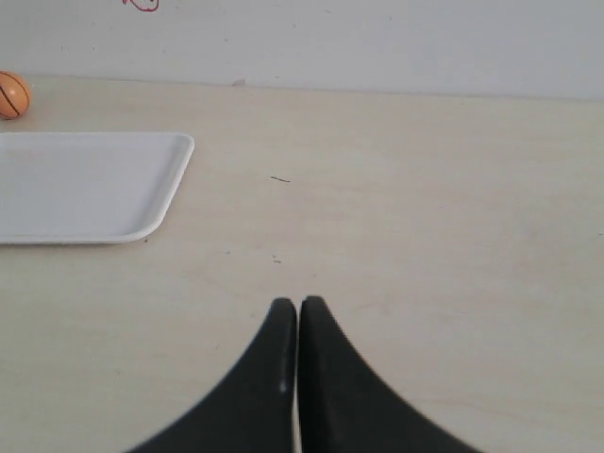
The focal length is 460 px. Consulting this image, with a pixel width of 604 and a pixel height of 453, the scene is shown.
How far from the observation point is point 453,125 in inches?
22.02

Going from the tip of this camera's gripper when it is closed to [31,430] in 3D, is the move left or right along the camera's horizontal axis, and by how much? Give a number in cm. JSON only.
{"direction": "left", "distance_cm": 15.7}

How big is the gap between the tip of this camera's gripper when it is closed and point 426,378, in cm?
20.5

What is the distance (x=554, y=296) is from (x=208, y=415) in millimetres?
343

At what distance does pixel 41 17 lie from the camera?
0.677 m

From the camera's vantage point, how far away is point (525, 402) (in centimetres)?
27.9

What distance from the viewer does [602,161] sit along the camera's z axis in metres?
0.486

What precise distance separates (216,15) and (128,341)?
0.462 meters

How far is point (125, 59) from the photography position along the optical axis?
2.265 ft

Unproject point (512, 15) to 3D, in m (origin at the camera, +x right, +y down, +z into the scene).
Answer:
(0.253, -0.229, 0.560)

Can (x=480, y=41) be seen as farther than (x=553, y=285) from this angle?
Yes

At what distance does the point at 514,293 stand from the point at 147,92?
0.547 meters

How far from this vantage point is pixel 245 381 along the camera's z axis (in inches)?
3.07

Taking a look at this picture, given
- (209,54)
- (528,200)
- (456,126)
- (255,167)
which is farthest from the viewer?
(209,54)

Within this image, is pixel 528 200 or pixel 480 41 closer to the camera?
pixel 528 200

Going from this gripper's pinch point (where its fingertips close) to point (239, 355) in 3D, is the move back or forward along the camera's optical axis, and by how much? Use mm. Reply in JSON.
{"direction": "forward", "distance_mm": 192}

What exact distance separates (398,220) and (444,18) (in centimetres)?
30.2

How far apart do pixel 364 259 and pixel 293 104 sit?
0.310 m

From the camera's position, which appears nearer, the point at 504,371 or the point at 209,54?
the point at 504,371

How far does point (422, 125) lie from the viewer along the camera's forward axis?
562mm

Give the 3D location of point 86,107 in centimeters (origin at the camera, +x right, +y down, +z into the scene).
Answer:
(-29.1, -13.7, 63.8)

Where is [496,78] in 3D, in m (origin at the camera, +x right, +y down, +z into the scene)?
(0.253, -0.166, 0.606)

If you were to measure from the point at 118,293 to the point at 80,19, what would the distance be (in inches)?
19.13

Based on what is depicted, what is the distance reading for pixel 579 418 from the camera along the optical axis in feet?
0.887

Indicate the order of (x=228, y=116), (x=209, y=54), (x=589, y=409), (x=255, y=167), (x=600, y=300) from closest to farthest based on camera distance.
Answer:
(x=589, y=409), (x=600, y=300), (x=255, y=167), (x=228, y=116), (x=209, y=54)

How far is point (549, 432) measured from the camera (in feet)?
0.868

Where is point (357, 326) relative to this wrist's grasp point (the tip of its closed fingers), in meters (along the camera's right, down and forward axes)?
(0.040, 0.052, 0.208)
